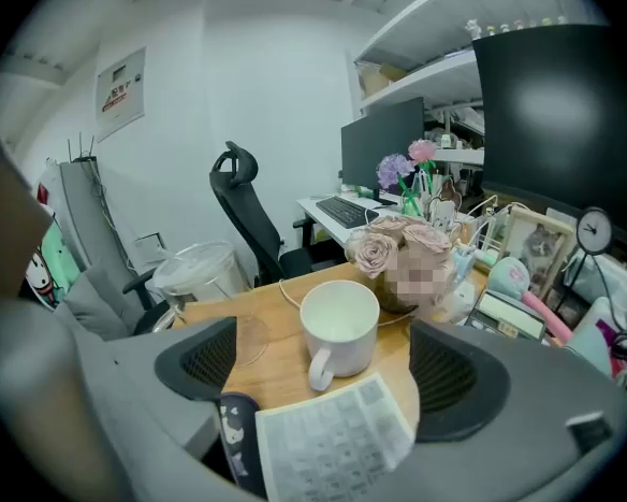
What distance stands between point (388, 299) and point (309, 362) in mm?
153

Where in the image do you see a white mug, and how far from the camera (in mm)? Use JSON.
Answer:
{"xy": [340, 329], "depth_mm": 139}

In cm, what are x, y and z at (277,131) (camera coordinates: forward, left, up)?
(96.4, 25.9, 83.0)

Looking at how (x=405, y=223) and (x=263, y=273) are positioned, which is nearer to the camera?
(x=405, y=223)

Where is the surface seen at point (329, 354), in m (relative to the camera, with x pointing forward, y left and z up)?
(0.134, -0.013, -0.094)

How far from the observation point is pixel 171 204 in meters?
0.859

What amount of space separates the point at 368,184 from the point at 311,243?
0.569 metres

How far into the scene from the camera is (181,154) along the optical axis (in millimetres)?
759

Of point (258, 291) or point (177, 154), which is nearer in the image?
point (258, 291)

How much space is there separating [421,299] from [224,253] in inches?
9.09

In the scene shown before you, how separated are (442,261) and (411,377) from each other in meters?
0.146

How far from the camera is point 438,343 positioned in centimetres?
5.6

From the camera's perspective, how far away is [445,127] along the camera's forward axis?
2.932ft

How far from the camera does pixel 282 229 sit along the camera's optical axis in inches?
50.73

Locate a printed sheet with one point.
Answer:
(336, 433)

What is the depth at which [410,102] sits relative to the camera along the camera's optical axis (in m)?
0.384

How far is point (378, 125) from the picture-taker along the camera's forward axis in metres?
0.565

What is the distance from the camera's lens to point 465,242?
27.1 centimetres

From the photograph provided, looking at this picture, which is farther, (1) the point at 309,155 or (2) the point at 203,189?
(1) the point at 309,155

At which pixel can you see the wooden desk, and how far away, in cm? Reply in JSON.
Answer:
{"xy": [277, 361], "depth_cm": 20.4}
